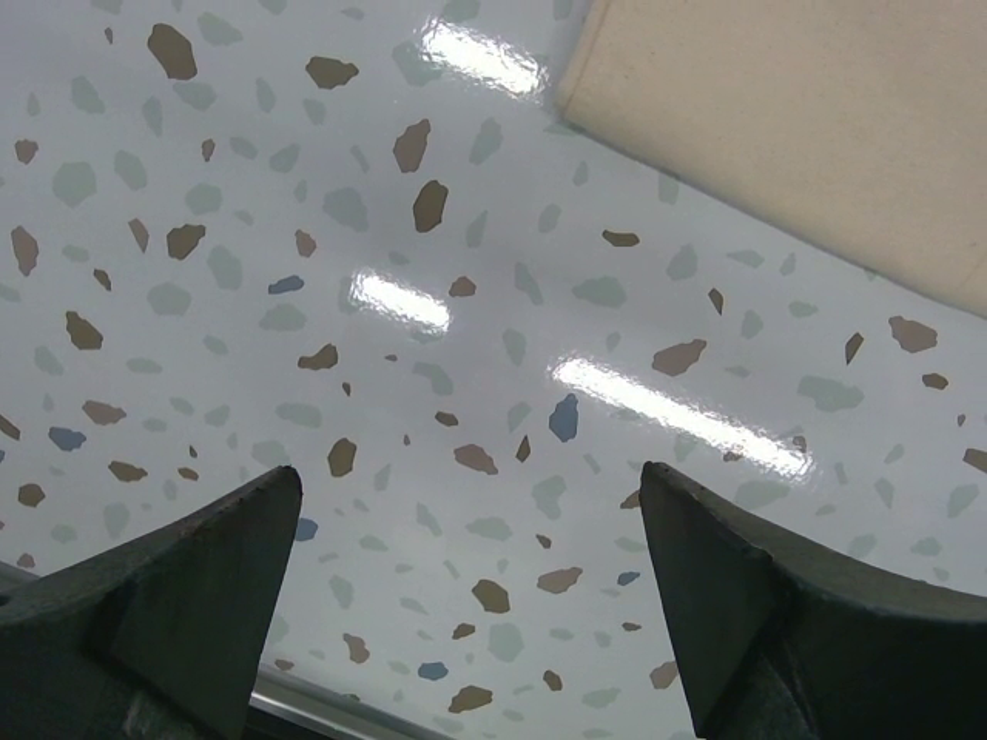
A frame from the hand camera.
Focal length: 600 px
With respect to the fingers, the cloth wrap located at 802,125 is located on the right.
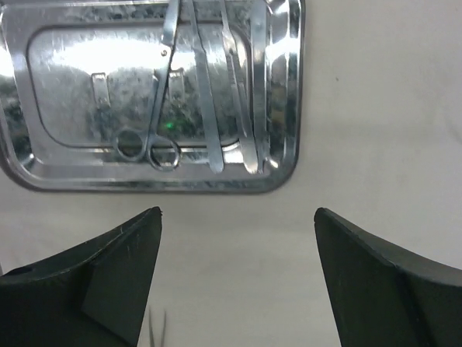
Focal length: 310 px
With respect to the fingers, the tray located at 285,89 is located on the right.
